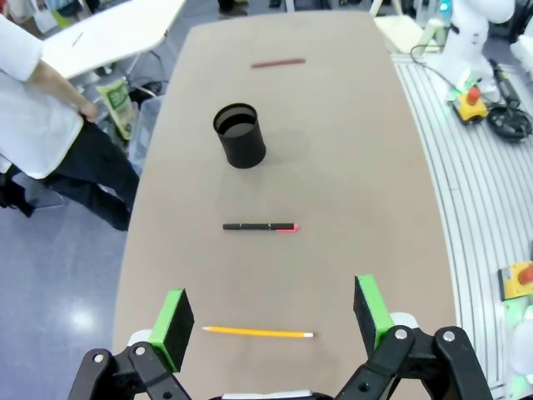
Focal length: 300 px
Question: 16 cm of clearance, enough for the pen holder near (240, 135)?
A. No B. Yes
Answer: B. Yes

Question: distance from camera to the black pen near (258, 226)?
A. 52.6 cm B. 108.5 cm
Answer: A. 52.6 cm

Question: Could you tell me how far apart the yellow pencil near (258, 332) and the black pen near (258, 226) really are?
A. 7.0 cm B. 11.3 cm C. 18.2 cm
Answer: C. 18.2 cm

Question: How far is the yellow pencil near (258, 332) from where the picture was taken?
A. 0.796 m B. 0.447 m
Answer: B. 0.447 m

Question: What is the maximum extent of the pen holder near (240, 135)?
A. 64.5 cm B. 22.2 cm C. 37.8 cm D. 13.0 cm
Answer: D. 13.0 cm

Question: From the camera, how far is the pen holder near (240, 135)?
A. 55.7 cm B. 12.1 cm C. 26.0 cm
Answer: A. 55.7 cm

